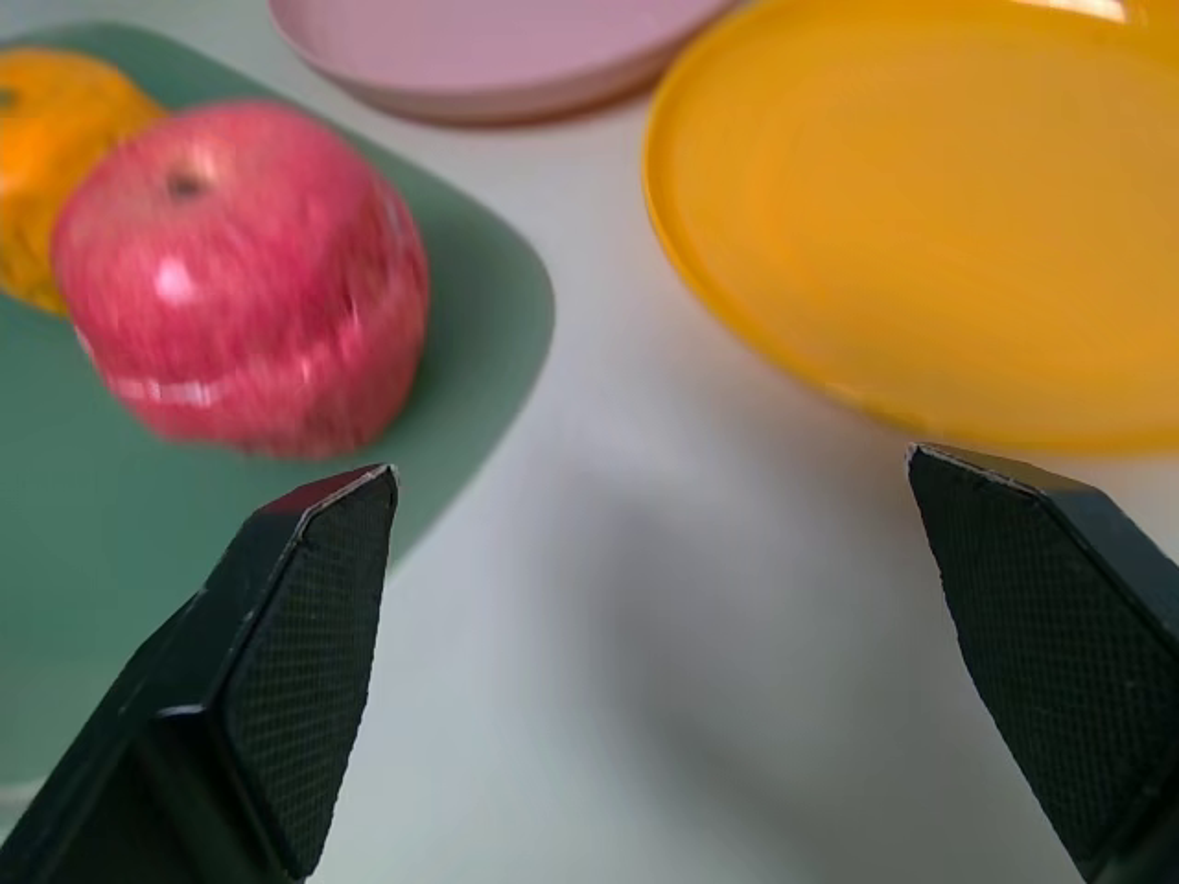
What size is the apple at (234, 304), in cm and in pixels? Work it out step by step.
Actual size ≈ 7.5 cm
Edges: (211, 443), (269, 103)
Size in the image = √((269 - 211)² + (443 - 103)²) = 345 px
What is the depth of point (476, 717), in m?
0.150
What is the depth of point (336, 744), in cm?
7.4
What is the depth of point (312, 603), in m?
0.071
